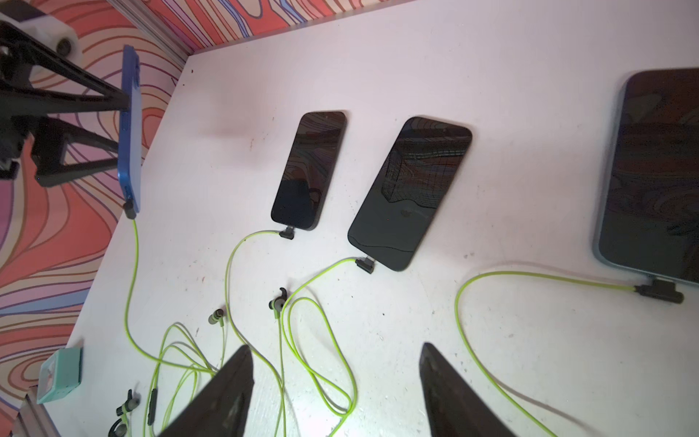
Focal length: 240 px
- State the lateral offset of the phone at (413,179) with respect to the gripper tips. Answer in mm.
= right: 77
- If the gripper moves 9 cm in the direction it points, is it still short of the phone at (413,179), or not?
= Yes.
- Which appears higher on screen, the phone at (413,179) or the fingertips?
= The phone at (413,179).
